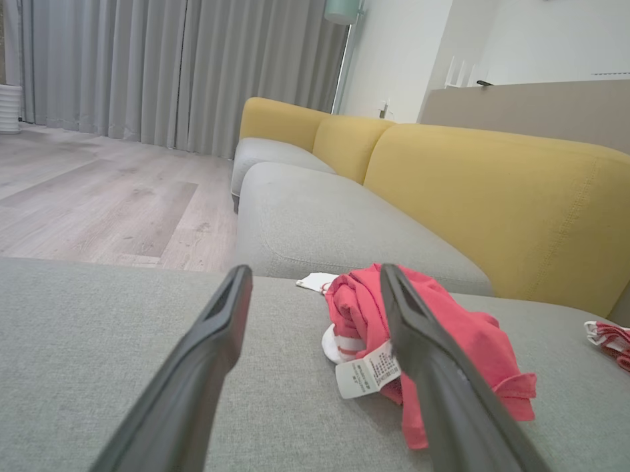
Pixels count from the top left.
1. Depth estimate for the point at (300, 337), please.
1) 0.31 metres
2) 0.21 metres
1
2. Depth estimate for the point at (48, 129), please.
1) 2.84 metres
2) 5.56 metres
1
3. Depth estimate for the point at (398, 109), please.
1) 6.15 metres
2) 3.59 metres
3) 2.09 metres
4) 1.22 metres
3
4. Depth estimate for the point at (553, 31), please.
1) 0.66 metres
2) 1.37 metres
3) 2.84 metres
2
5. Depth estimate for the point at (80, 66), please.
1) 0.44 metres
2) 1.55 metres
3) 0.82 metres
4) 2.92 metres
4
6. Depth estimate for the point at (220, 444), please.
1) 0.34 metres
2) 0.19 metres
2
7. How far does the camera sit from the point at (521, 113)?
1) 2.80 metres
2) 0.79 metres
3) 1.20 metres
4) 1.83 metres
3
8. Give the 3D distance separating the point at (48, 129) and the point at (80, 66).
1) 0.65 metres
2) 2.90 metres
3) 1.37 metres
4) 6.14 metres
1
